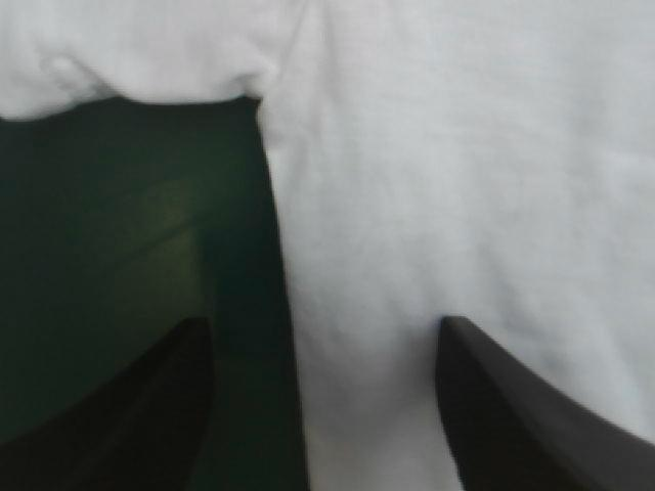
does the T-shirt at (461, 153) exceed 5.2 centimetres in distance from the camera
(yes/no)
yes
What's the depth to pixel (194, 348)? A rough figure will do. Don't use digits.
ten centimetres
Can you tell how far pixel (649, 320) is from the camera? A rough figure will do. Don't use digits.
twelve centimetres
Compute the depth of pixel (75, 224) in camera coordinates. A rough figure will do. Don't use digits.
thirteen centimetres
